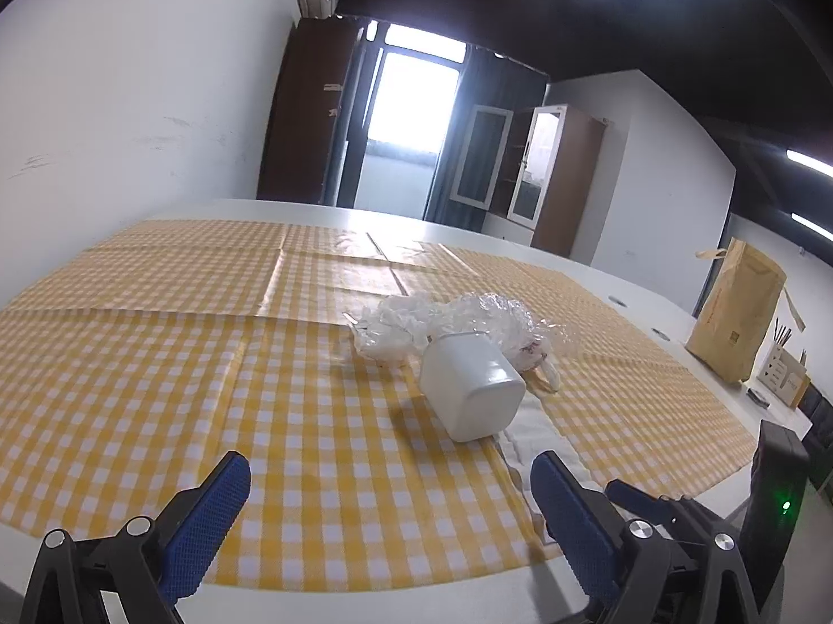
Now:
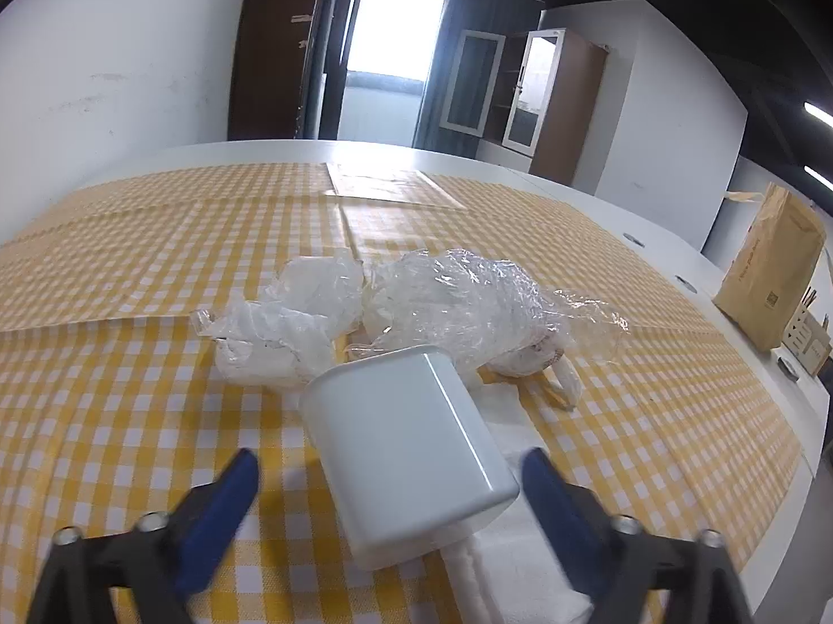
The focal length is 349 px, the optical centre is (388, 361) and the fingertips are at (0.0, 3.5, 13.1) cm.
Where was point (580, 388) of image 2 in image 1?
[559, 383]
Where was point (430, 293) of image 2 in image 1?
[476, 313]
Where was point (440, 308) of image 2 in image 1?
[482, 321]
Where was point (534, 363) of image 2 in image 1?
[529, 361]
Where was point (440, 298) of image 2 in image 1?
[481, 316]
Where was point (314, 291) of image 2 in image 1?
[414, 311]
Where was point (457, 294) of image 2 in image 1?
[490, 315]
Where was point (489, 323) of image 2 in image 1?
[505, 330]
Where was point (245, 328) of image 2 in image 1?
[390, 319]
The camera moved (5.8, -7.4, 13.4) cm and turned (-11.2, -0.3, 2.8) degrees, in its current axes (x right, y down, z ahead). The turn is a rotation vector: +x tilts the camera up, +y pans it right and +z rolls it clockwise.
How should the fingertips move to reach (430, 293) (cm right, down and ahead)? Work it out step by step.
Same point in image 1: (476, 313)
Lens distortion: small
Without the rotation = (476, 313) rotated by (11.2, 0.3, -2.8) degrees = (478, 236)
Shift in y = 236 − 293 = -57 px
Pixels from centre = 236 − 361 = -125 px
Depth = (focal length × move down − pixels from centre × move ahead) ÷ shift = (349 × (-7.4) − (-125) × 13.4) ÷ (-57) = (-2582.6 − (-1675)) ÷ (-57) = -907.6 ÷ (-57) = 15.9 cm
Right of the camera = (x − centre x) × depth ÷ focal length = (430 − 388) × 15.9 ÷ 349 = 1.9 cm
Down from the camera = (y − centre y) × depth ÷ focal length = (293 − 361) × 15.9 ÷ 349 = -3.1 cm
From the fingertips = (right, down, depth) − fingertips = (1.9, -3.1, 15.9) − (0.0, 3.5, 13.1) = (1.9, -6.6, 2.8) cm
Would the fingertips close on that exact spot? no
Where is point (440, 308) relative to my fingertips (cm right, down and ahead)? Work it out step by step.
Same point in image 1: (482, 321)
Lens distortion: small
Without the rotation = (482, 321) rotated by (11.2, 0.3, -2.8) degrees = (484, 244)
Shift in y = 244 − 308 = -64 px
Pixels from centre = 244 − 361 = -117 px
Depth = (focal length × move down − pixels from centre × move ahead) ÷ shift = (349 × (-7.4) − (-117) × 13.4) ÷ (-64) = (-2582.6 − (-1567.8)) ÷ (-64) = -1014.8 ÷ (-64) = 15.9 cm
Right of the camera = (x − centre x) × depth ÷ focal length = (440 − 388) × 15.9 ÷ 349 = 2.4 cm
Down from the camera = (y − centre y) × depth ÷ focal length = (308 − 361) × 15.9 ÷ 349 = -2.4 cm
From the fingertips = (right, down, depth) − fingertips = (2.4, -2.4, 15.9) − (0.0, 3.5, 13.1) = (2.4, -5.9, 2.8) cm
Would the fingertips close on that exact spot? no
